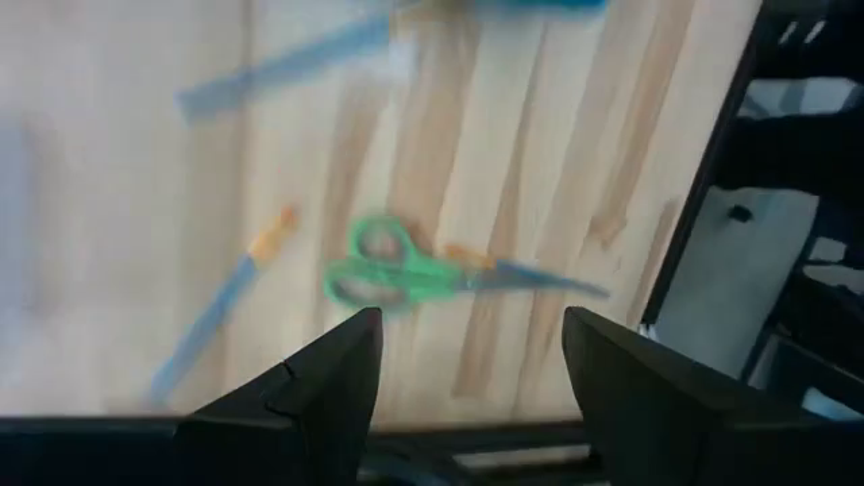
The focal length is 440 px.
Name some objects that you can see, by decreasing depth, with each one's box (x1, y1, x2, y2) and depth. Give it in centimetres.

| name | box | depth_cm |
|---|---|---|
| green scissors | [324, 216, 609, 310] | 32.4 |
| blue and orange pen | [150, 208, 297, 404] | 29.6 |

